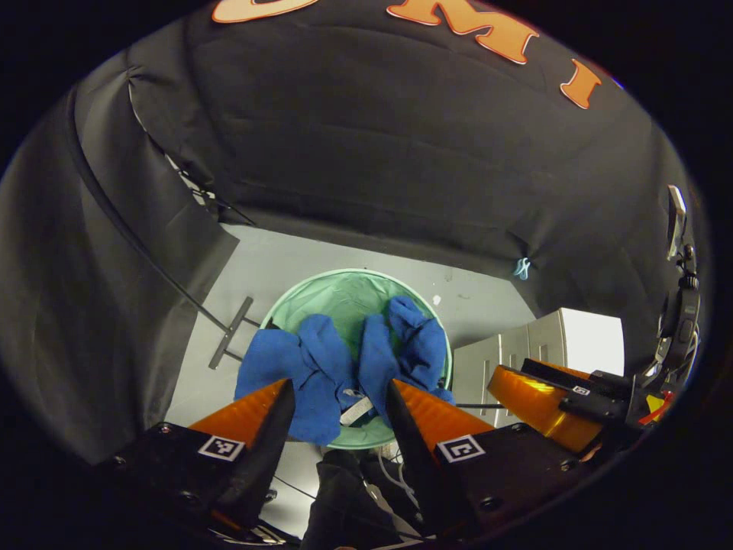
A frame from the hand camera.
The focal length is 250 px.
> Find the depth of the spot at (310, 196).
A: 56.3 centimeters B: 79.5 centimeters
B
> Find the depth of the spot at (383, 217).
A: 273.7 centimeters B: 153.6 centimeters C: 487.9 centimeters D: 86.1 centimeters
D
> Find the depth of the spot at (335, 114).
A: 29.7 centimeters B: 80.4 centimeters C: 48.8 centimeters
C
> Find the depth of the spot at (326, 168).
A: 29.3 centimeters B: 67.4 centimeters C: 44.4 centimeters
B
> Find the depth of the spot at (485, 174).
A: 29.7 centimeters B: 59.1 centimeters
B
